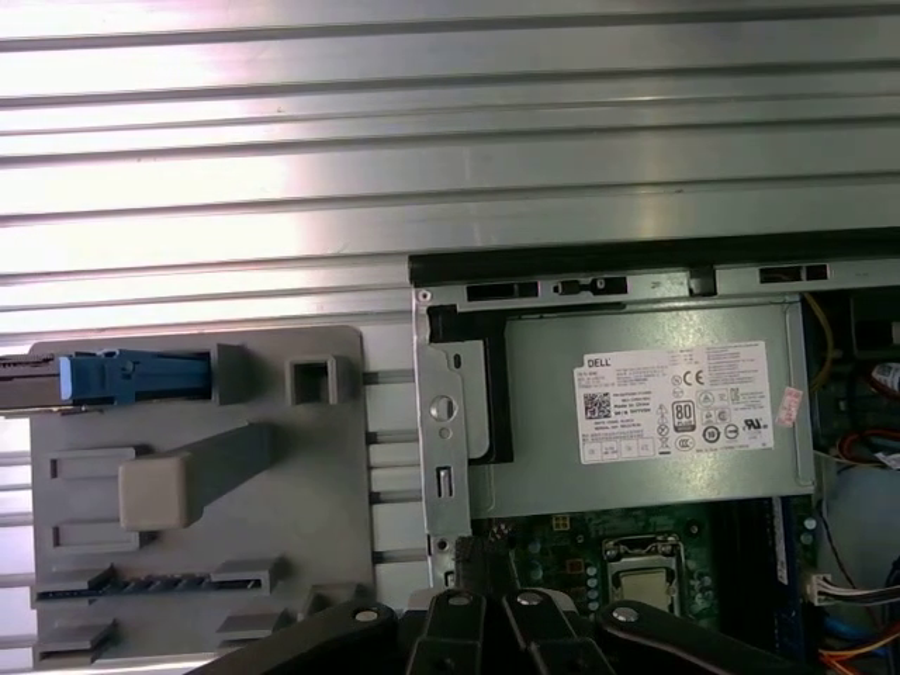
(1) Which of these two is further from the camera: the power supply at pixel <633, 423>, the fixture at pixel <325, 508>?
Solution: The fixture
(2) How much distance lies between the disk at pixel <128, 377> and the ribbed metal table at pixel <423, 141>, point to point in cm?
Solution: 23.8 cm
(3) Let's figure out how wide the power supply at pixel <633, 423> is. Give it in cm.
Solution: 7.7 cm
